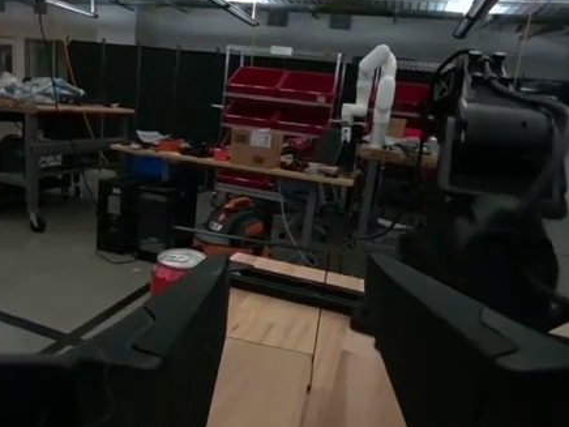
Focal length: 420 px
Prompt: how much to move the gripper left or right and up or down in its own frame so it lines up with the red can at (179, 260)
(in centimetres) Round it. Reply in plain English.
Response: Shift 10cm to the left and 16cm down.

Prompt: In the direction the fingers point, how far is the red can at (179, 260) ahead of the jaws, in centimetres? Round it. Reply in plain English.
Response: About 32cm, forward only.

